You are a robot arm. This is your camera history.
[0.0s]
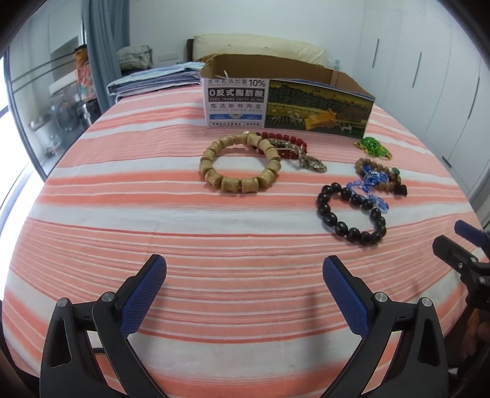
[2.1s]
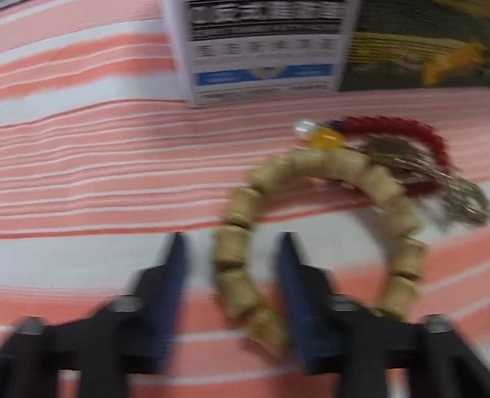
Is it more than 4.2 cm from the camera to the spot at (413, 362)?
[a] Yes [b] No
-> a
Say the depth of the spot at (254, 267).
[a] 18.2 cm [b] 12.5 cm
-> b
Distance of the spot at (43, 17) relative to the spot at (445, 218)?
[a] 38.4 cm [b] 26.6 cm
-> a
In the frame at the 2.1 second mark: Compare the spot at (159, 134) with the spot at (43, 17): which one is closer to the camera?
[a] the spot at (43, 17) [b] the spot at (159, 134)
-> b
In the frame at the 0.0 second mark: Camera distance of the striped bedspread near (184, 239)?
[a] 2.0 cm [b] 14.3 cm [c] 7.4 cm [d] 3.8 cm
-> b
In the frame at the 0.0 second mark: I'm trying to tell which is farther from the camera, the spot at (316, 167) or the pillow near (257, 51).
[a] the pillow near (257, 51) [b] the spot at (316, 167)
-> a
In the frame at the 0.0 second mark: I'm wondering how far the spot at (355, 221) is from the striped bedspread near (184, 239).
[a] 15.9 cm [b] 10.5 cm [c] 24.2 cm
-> a
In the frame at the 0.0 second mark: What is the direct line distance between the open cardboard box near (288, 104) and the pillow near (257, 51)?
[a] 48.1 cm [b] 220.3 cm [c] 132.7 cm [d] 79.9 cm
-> b
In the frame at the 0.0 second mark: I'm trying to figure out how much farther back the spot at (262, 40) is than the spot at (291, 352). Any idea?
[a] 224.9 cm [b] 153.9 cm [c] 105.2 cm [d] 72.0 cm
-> b
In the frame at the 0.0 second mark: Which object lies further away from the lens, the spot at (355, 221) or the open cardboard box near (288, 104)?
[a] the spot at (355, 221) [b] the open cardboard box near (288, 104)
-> b
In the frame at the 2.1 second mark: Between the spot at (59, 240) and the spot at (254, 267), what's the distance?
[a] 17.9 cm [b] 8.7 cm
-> b
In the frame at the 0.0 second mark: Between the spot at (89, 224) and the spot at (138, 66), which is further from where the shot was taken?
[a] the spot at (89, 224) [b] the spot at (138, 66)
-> b
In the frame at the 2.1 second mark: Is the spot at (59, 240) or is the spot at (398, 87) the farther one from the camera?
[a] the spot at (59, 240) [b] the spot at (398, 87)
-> b
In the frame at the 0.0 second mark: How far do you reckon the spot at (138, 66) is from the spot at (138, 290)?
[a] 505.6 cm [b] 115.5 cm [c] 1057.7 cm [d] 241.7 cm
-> d
